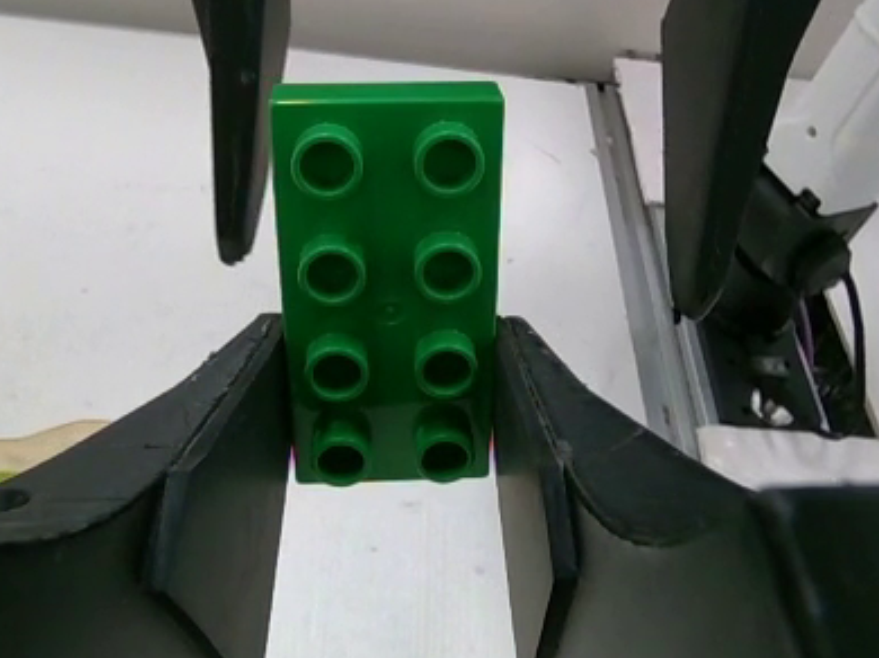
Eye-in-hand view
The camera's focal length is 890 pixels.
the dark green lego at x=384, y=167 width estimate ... 3.1 cm
